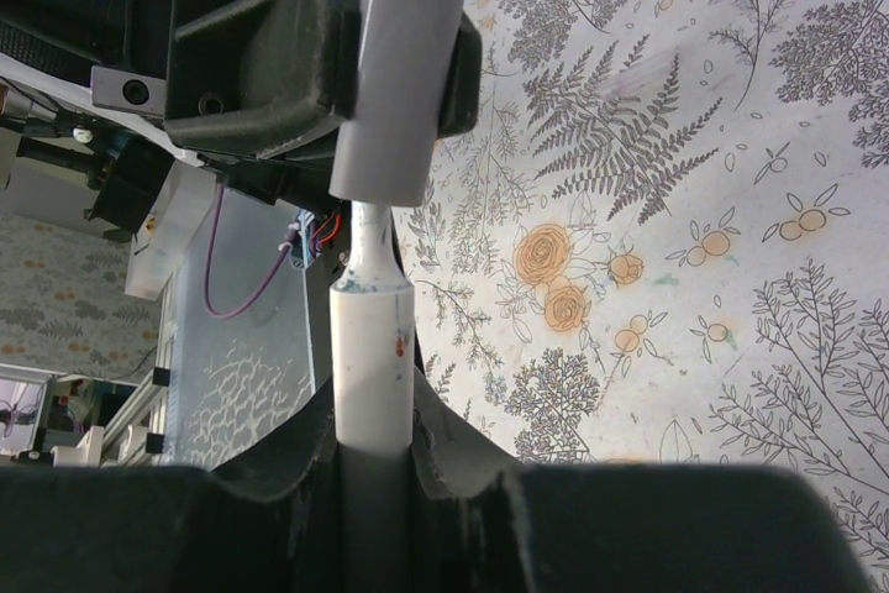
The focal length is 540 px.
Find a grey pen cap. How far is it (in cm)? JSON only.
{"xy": [394, 111], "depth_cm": 6.7}
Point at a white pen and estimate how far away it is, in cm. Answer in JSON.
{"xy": [371, 351], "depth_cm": 8.7}
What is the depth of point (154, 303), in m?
2.42
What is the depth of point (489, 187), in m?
0.38
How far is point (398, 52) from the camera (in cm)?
6.5
